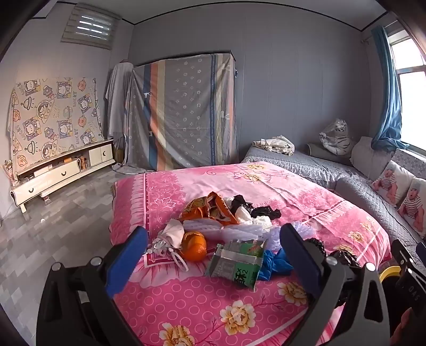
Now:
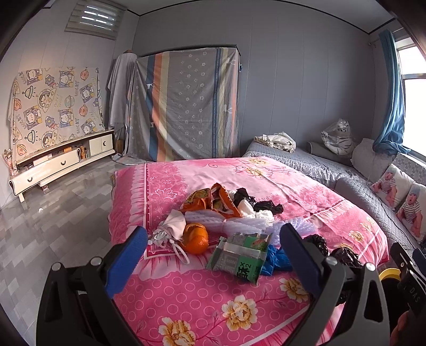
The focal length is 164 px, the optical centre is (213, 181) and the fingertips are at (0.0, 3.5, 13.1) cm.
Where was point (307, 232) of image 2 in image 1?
[305, 236]
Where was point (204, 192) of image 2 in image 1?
[201, 201]
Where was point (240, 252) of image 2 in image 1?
[237, 258]
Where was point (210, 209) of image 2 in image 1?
[208, 217]
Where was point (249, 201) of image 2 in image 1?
[247, 208]
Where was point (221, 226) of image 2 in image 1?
[219, 234]
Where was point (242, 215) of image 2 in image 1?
[239, 222]
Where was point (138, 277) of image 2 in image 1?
[139, 285]
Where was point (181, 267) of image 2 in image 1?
[181, 274]
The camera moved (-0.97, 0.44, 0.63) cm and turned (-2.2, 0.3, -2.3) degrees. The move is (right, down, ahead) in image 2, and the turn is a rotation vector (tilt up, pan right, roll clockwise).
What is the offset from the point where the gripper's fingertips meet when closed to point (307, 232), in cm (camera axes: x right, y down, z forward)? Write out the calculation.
Match in image 1: (305, 236)
Lens distortion: too large to triangulate
Estimated depth ≈ 28.3 cm
Right of the camera ≈ 19.3 cm
Down from the camera ≈ 10.6 cm
Offset = (right, down, depth) - fingertips = (19.3, 10.6, 28.3) - (0.0, 3.5, 13.1) = (19.3, 7.1, 15.2) cm
Is that point where the fingertips would close? no
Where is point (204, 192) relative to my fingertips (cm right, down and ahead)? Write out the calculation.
Match in image 1: (201, 201)
Lens distortion: small
With the camera's turn undone = (201, 201) rotated by (2.2, -0.3, 2.3) degrees = (200, 194)
Shift in x = 200 - 204 = -4 px, too small to triangulate
Estimated depth ≈ 36.5 cm
Right of the camera ≈ -2.0 cm
Down from the camera ≈ 2.6 cm
Offset = (right, down, depth) - fingertips = (-2.0, 2.6, 36.5) - (0.0, 3.5, 13.1) = (-2.0, -0.9, 23.4) cm
Is that point where the fingertips would close? no
